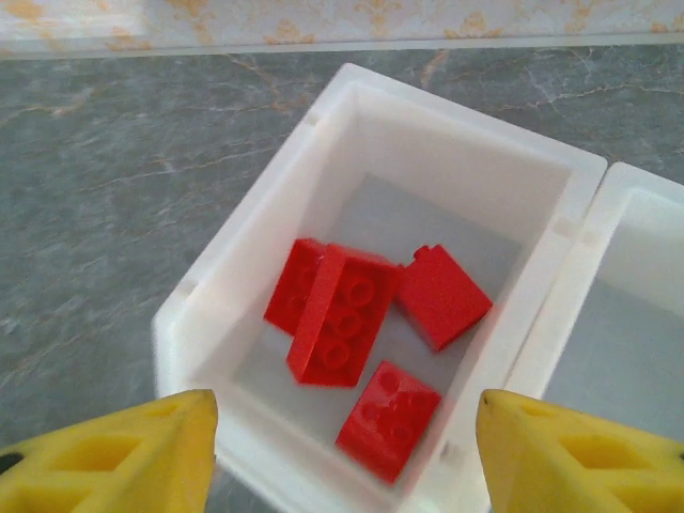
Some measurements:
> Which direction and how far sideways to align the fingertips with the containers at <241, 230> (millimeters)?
Around 43 mm to the left.
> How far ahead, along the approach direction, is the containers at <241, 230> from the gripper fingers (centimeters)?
Close to 8.8 cm.
